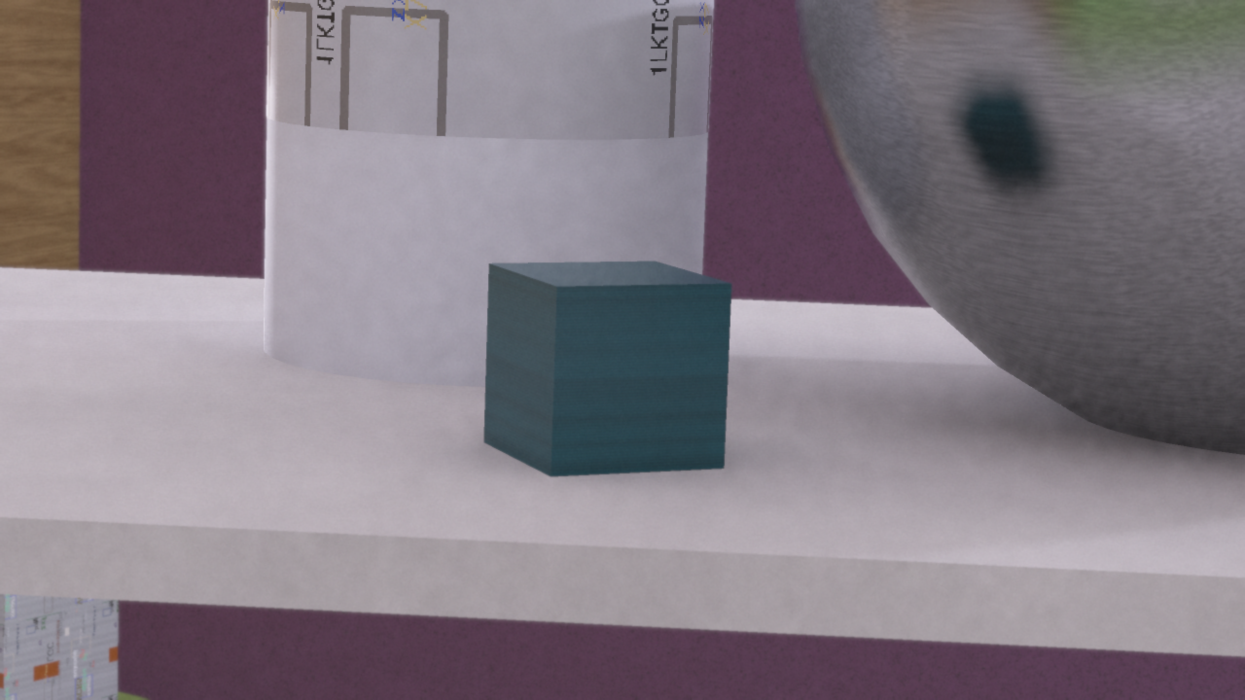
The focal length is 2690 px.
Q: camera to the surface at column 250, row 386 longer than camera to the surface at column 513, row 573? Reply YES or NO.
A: YES
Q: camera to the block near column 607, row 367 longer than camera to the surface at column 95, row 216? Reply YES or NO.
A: NO
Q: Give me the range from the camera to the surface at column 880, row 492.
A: about 358 mm
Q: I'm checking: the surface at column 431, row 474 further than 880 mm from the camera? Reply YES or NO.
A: NO
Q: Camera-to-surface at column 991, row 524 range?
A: about 340 mm
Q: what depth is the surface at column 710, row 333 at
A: about 367 mm
